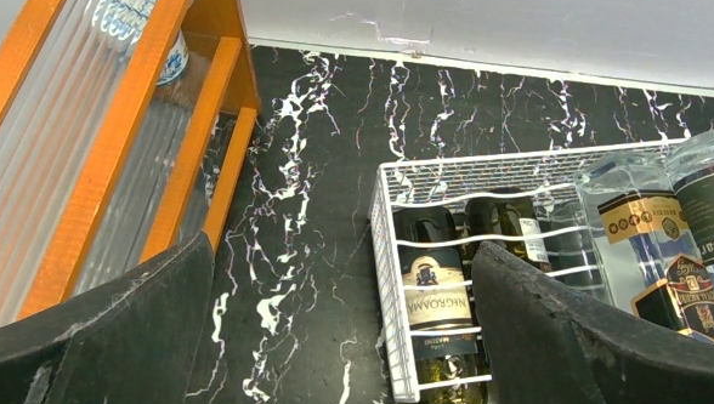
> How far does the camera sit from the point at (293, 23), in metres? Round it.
0.69 m
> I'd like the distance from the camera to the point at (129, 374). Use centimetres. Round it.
9 cm
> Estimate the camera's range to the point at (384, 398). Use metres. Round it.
0.54 m
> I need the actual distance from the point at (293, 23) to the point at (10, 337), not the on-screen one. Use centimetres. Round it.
66 cm
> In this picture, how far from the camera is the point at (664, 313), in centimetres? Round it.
42 cm
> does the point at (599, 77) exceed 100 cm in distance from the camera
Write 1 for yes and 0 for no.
0
